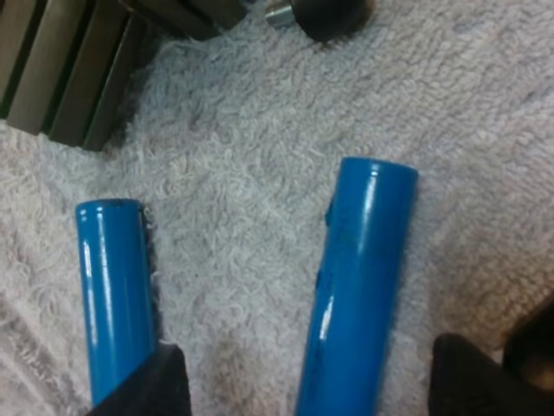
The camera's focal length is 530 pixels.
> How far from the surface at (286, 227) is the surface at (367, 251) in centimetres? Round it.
3cm
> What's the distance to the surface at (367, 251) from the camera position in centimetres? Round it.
12cm
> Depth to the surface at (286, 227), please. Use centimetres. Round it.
14cm
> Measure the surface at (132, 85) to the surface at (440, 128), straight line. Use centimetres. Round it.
9cm
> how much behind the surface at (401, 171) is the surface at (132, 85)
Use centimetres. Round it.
4cm
